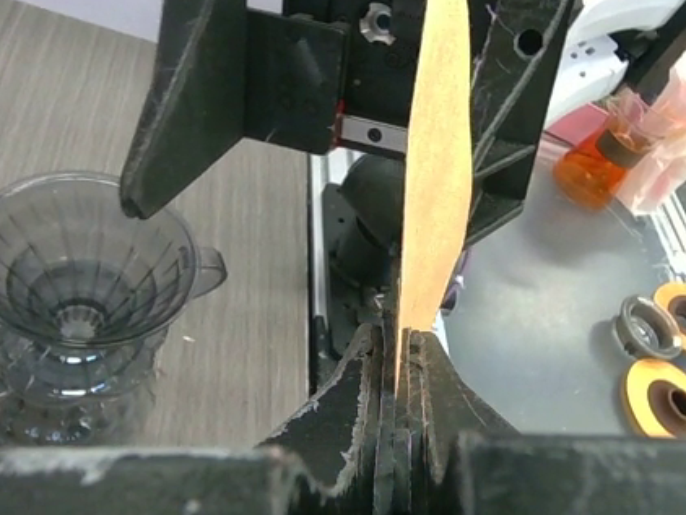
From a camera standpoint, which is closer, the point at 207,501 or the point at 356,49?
the point at 207,501

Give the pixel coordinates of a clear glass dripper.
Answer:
[77,276]

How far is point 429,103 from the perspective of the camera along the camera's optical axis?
12.1cm

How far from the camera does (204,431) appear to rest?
468mm

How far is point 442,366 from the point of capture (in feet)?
0.355

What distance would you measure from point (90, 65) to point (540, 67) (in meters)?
0.554

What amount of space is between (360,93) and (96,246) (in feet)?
0.632

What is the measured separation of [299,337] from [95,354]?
20.8cm

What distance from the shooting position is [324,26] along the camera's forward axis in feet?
0.762

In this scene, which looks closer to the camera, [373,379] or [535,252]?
[373,379]

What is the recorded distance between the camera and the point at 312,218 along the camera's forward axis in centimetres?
63.2

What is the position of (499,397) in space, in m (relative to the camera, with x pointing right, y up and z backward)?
(0.145, -0.130, -0.579)

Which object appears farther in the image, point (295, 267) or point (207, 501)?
point (295, 267)

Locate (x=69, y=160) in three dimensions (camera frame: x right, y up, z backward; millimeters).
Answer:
(-232, 83, -569)

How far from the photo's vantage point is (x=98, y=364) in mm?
359

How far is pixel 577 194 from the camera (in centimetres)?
82.0

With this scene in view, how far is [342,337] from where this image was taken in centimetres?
54.9

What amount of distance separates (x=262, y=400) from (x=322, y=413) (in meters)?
0.422
